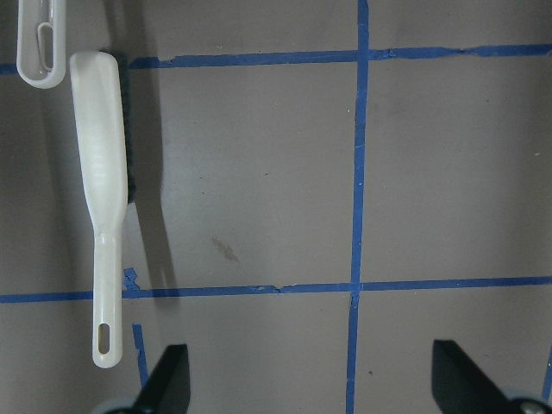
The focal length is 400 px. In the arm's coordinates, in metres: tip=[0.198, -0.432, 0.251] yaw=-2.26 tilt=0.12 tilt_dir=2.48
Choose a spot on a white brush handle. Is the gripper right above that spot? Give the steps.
White brush handle: at (95, 71)
Where the gripper would land: (288, 206)
Error right in the picture ≈ -0.156 m
Error up in the picture ≈ 0.129 m
Picture right, in the arm's axes = (cos(yaw), sin(yaw)) = (cos(-2.26), sin(-2.26)) = (-0.636, -0.772)
Picture up, in the arm's axes = (-sin(yaw), cos(yaw)) = (0.772, -0.636)
Move = error right × picture right + error up × picture up = -0.156 × (-0.636, -0.772) + 0.129 × (0.772, -0.636) = (0.199, 0.038) m
Goal = tip + move = (0.198, -0.432) + (0.199, 0.038) = (0.397, -0.394) m
Length of the move = √(0.199² + 0.038²) = 0.203 m
Lined up (within 0.02 m)? 0.203 ≥ 0.02, so no
